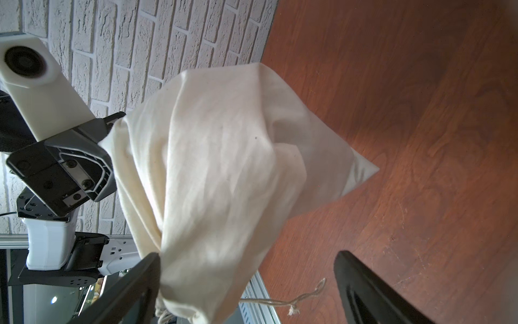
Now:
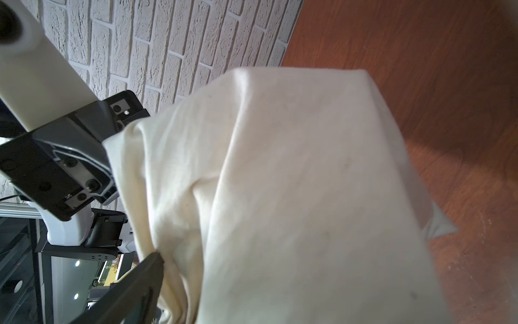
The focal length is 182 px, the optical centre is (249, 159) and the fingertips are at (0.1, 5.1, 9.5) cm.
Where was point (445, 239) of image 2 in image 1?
[380, 228]
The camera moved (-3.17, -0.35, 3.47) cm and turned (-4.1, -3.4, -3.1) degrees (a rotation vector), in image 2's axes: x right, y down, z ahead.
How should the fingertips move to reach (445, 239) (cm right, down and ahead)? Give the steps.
In image 1: (380, 228)
Lens distortion: small
Corrected for the turn = (380, 228) rotated by (4.1, 3.4, 3.1) degrees = (390, 224)
Disparity in x = 390 − 445 = -55 px
Pixels from centre = 390 − 249 = 141 px
Depth = (focal length × move right − pixels from centre × move ahead) ÷ disparity = (182 × (-3.17) − 141 × 3.47) ÷ (-55) = (-576.94 − 489.27) ÷ (-55) = -1066.21 ÷ (-55) = 19.4 cm
Right of the camera ≈ 21.0 cm
Down from the camera ≈ 8.1 cm
Offset = (right, down, depth) − fingertips = (21.0, 8.1, 19.4) − (0.1, 5.1, 9.5) = (20.9, 3.0, 9.9) cm
Is that point where the fingertips would close? no
